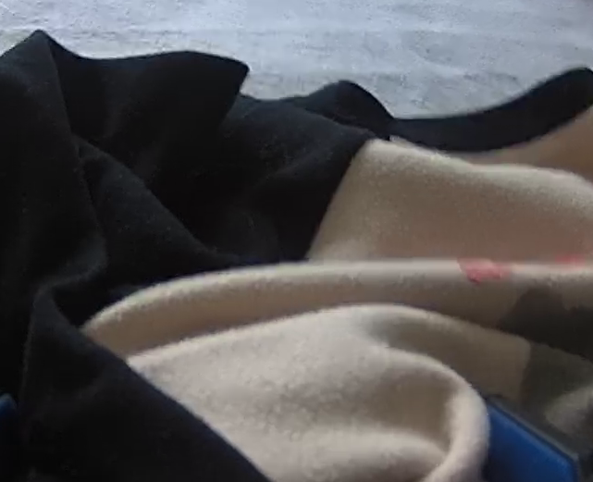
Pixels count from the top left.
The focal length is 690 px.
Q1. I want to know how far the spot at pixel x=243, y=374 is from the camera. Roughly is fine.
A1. About 12 cm

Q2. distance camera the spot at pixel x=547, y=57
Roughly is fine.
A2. About 42 cm

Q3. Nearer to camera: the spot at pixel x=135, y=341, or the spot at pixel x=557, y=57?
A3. The spot at pixel x=135, y=341

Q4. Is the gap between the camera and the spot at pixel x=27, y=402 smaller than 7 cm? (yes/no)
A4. No

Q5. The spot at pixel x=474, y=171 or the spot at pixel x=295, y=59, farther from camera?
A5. The spot at pixel x=295, y=59

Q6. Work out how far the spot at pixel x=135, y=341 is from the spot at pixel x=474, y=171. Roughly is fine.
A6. About 12 cm

